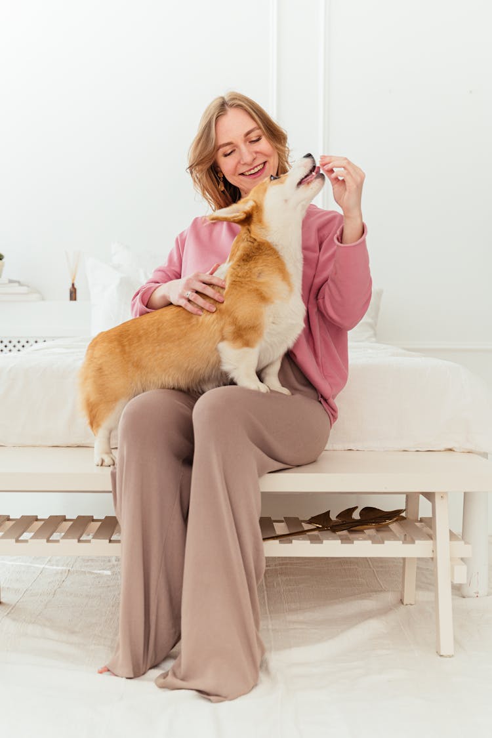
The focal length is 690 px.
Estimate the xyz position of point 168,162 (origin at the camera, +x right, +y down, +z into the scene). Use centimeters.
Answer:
(-42, -111, 371)

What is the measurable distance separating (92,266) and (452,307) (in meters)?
1.91

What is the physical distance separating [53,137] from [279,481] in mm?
2951

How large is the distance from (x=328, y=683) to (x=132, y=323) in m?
0.85

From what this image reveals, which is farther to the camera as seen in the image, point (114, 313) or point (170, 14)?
point (170, 14)

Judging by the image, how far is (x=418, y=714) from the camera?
3.89 ft

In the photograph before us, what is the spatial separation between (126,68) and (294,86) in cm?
90

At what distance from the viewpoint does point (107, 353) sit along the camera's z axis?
4.99 ft

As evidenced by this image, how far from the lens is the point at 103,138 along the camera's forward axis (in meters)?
3.72

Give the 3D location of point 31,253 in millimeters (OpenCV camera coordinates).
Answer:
(-1158, -622, 3736)

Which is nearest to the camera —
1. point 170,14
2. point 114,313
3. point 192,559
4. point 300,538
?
point 192,559

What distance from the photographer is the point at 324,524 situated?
5.25 ft

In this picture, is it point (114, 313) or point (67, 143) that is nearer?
point (114, 313)

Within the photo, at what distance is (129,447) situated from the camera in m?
1.29

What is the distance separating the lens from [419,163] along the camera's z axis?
371 centimetres

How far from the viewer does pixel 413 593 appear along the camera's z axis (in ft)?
5.72

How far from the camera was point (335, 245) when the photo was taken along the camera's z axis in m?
1.57

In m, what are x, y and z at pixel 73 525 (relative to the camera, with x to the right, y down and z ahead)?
(-0.39, 0.35, 1.55)

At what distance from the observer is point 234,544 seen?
4.01 feet

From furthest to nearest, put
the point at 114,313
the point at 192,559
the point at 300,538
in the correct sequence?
the point at 114,313, the point at 300,538, the point at 192,559

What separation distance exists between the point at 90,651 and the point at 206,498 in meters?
0.50

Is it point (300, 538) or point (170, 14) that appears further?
point (170, 14)

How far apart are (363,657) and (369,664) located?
39 millimetres
